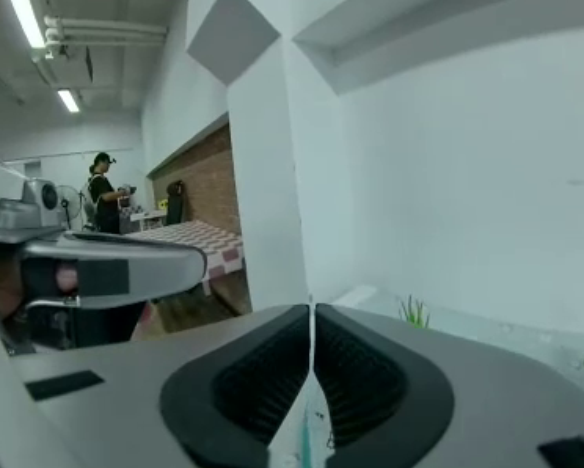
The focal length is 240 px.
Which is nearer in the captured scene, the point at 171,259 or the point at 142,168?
the point at 171,259

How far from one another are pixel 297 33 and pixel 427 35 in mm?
335

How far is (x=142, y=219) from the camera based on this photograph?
122.57 inches

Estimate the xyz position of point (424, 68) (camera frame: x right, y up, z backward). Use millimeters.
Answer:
(305, 372, -409)

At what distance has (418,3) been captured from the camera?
13.36 inches

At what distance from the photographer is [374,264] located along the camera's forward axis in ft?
2.261

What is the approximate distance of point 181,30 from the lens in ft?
4.647

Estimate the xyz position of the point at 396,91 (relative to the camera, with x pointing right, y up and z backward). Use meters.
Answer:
(0.259, 0.347, -0.484)

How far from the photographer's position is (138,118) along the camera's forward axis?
154.45 inches

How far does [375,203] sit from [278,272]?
38.3 cm

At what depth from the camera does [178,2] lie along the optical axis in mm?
1459

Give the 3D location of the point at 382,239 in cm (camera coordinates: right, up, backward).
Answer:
(25.3, -2.1, -64.5)

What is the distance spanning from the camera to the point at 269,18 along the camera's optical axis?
1.534 feet

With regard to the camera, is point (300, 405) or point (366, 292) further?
point (366, 292)

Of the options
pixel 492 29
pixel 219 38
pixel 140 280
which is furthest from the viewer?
pixel 219 38

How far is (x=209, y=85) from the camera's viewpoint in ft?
3.602

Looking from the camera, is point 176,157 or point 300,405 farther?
point 176,157

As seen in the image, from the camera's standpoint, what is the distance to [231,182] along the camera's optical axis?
144.2 centimetres

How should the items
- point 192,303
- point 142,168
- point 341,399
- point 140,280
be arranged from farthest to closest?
1. point 142,168
2. point 192,303
3. point 140,280
4. point 341,399

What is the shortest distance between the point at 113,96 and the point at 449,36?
16.755ft

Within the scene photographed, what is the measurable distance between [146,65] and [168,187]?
6.243ft

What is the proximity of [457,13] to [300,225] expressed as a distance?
64.3cm

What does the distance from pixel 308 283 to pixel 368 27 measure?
723 millimetres
